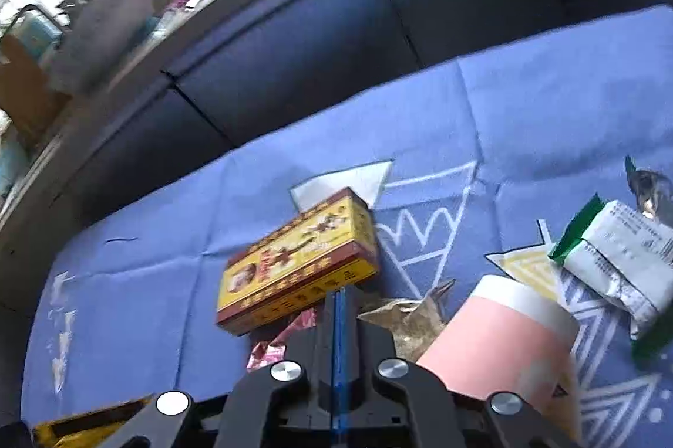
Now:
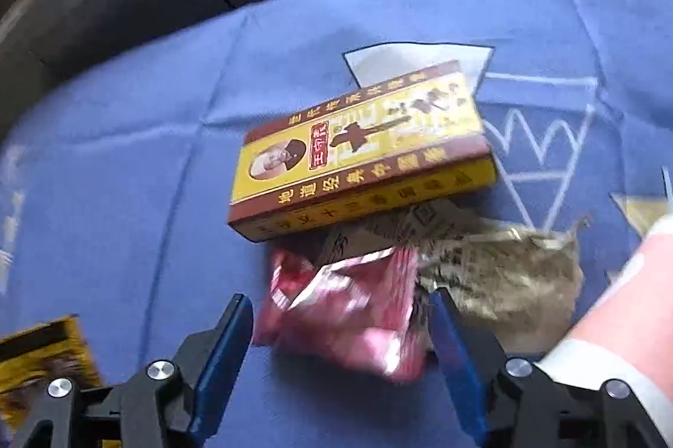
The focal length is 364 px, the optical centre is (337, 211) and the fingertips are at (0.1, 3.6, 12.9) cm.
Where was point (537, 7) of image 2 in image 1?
[431, 110]
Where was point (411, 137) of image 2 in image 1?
[312, 252]
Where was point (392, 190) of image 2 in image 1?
[306, 290]
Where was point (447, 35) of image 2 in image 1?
[361, 158]
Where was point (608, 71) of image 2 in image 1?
[487, 150]
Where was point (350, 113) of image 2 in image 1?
[282, 240]
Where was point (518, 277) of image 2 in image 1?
[400, 337]
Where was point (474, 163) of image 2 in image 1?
[350, 264]
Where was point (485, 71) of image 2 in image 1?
[383, 183]
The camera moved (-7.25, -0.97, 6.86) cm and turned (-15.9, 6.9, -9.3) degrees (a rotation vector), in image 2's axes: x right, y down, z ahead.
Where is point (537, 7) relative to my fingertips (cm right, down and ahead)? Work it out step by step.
Same point in image 1: (431, 110)
Lens distortion: too large to triangulate
Depth by eye: about 19.2 cm
Right of the camera: about 13.7 cm
Down from the camera: about -14.0 cm
From the fingertips = (right, down, depth) - fingertips = (13.7, -14.0, 19.2) - (0.1, 3.6, 12.9) = (13.6, -17.6, 6.3) cm
If I closed now, would that point be between the fingertips? no
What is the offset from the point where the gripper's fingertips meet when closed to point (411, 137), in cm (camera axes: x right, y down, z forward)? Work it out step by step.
Same point in image 1: (312, 252)
Lens distortion: small
With the camera's turn undone = (312, 252) rotated by (15.9, -6.9, 9.3) degrees = (269, 142)
Shift in x = 269 - 411 = -142 px
Pixels from centre = 269 - 337 = -68 px
Depth = (focal length * move right - pixels from centre * move ahead) / shift = (364 * (-7.25) - (-68) * 6.86) / (-142) = (-2639 - (-466.48)) / (-142) = -2172.52 / (-142) = 15.3 cm
Right of the camera = (x - centre x) * depth / focal length = (411 - 337) * 15.3 / 364 = 3.1 cm
Down from the camera = (y - centre y) * depth / focal length = (137 - 211) * 15.3 / 364 = -3.1 cm
From the fingertips = (right, down, depth) - fingertips = (3.1, -3.1, 15.3) - (0.1, 3.6, 12.9) = (3.0, -6.7, 2.4) cm
If I closed now, would that point be between the fingertips? no
